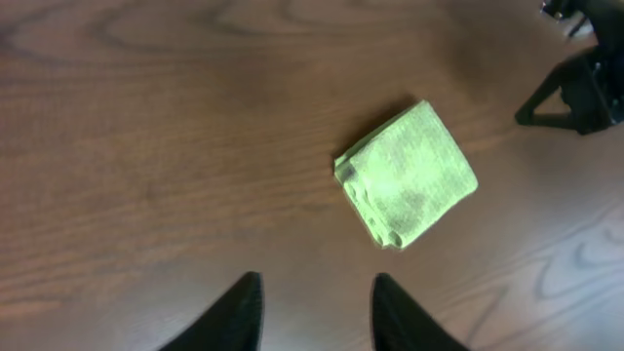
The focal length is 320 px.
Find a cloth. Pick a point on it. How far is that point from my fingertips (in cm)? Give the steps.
Where the fingertips would meet: pixel (310, 288), depth ≈ 9.5 cm
Cloth: pixel (404, 174), depth ≈ 36.4 cm
Forward = object depth - fingertip depth = 36.4 - 9.5 = 26.9 cm
Right of the fingertips ≈ 10.4 cm
Down from the fingertips ≈ -3.6 cm
Straight-line distance = √(forward² + right² + down²) = √(26.9² + 10.4² + (-3.6)²) = 29.1 cm
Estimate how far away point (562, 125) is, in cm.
29.3
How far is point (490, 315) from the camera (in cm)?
40.6
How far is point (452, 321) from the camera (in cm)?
38.9
